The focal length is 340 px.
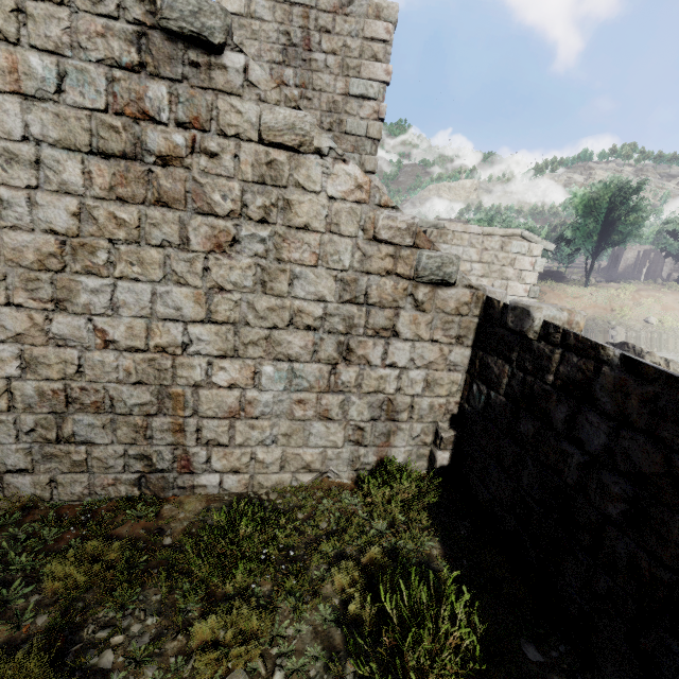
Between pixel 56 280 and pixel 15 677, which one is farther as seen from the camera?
pixel 56 280

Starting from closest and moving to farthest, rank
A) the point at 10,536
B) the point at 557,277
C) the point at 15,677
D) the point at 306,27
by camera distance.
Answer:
the point at 15,677 → the point at 10,536 → the point at 306,27 → the point at 557,277

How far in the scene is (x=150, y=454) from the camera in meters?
5.02

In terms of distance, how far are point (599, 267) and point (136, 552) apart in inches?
3788

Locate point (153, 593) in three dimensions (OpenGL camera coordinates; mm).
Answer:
(-2067, -2821, -3770)

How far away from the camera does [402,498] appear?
208 inches

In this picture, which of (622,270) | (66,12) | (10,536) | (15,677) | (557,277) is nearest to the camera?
(15,677)

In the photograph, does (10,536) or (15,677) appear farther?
(10,536)

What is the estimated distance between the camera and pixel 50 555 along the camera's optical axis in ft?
13.6

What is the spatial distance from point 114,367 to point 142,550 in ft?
7.79

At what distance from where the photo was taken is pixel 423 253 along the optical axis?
16.5 feet

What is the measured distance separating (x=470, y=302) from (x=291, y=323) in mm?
2910

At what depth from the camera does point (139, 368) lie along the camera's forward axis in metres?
4.66

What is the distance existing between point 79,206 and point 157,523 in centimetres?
424

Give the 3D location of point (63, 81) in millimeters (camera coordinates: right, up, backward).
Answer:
(-3077, 2876, -3779)

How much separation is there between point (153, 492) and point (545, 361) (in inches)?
231

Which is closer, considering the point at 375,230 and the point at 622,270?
the point at 375,230

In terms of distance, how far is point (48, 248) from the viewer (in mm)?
4121

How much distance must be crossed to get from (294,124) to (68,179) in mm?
2769

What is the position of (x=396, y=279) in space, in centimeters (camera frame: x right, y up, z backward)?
(86, 91, -514)

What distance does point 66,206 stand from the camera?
405cm

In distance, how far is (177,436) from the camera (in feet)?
16.5

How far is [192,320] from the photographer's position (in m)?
4.64
